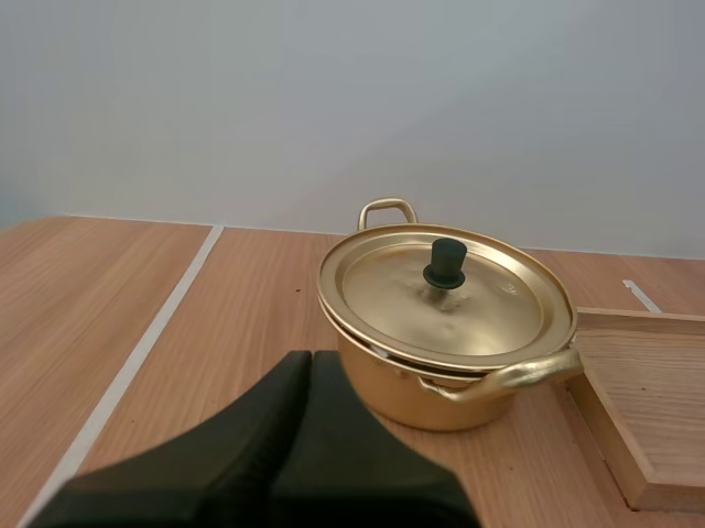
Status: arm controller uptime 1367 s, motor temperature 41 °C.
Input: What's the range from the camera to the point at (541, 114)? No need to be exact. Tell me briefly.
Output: Roughly 0.42 meters.
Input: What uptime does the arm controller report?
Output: The arm controller reports an uptime of 1367 s.
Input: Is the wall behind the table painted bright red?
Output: No, the wall is a pale bluish-grey.
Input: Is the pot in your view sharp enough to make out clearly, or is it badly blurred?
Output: The pot is sharp enough to make out clearly.
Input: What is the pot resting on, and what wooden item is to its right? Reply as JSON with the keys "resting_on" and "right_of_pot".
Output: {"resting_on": "wooden table", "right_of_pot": "wooden tray"}
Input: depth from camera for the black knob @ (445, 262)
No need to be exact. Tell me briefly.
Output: I'd say 0.27 meters.
